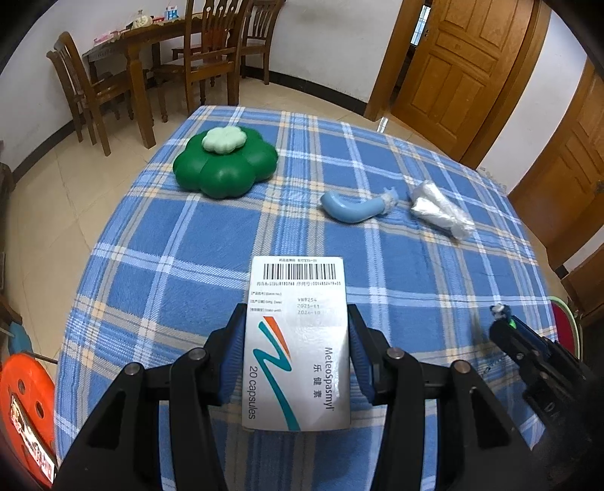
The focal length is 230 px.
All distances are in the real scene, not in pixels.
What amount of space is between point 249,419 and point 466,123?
2110 millimetres

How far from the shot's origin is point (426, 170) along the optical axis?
27.1 cm

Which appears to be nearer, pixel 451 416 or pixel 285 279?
pixel 451 416

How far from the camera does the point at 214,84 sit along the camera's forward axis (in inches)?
66.27

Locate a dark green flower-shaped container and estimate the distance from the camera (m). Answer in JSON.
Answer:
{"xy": [225, 166], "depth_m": 0.170}

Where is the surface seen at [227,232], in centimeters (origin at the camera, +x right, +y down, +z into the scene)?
(-5.4, -1.3, 16.7)

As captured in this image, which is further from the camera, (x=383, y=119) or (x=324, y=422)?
(x=383, y=119)

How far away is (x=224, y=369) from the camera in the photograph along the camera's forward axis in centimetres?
7.1

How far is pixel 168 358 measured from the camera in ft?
0.37

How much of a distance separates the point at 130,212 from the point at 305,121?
0.791 ft

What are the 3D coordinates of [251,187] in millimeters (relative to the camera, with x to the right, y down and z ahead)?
(-42, -54, 194)

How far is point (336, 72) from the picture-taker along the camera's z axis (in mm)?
1456

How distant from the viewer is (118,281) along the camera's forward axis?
130 mm

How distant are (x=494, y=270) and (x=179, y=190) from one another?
337 millimetres

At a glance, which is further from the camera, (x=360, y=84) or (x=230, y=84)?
(x=360, y=84)

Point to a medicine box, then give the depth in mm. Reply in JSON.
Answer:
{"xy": [298, 339], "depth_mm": 99}

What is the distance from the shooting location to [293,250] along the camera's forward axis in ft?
0.55

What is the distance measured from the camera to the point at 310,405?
8.4cm

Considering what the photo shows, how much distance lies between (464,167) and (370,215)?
0.28 metres
